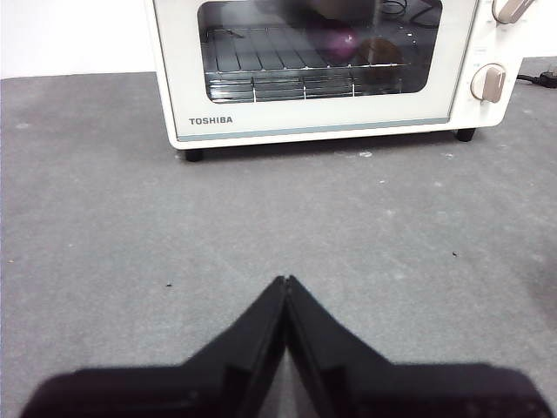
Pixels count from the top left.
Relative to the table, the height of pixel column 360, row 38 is 12.4 cm.
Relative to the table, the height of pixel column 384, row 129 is 3.4 cm.
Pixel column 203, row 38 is 13.0 cm above the table.
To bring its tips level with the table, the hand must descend 11.5 cm.
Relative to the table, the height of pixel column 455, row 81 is 8.0 cm.
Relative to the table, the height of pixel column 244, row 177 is 0.0 cm.
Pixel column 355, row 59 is 10.5 cm above the table.
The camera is 21.1 cm above the table.
